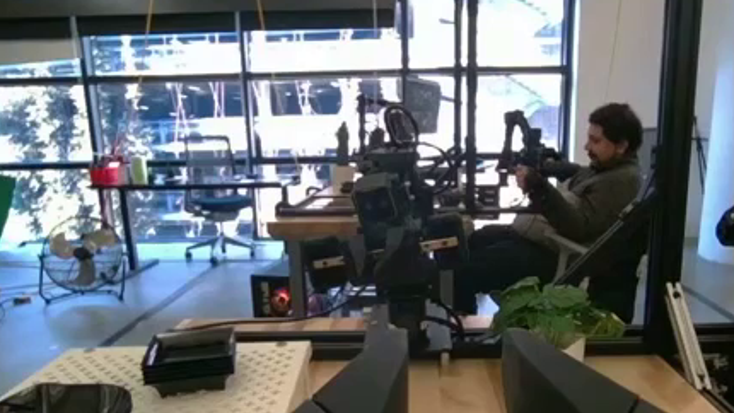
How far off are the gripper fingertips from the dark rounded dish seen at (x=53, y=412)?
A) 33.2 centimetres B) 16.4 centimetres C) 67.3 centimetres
A
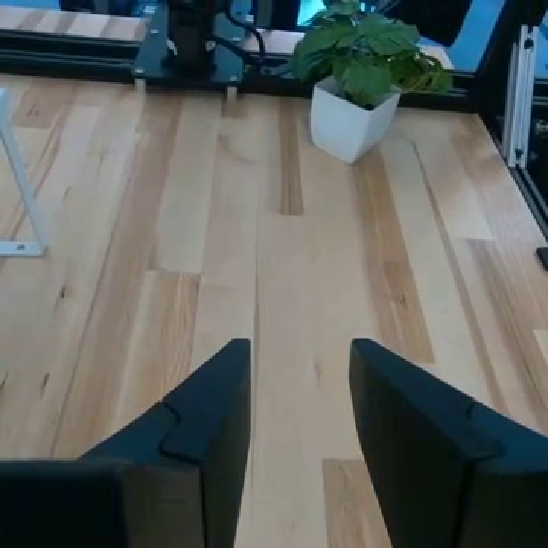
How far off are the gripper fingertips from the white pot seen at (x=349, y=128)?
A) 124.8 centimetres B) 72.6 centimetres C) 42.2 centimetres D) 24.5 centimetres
C
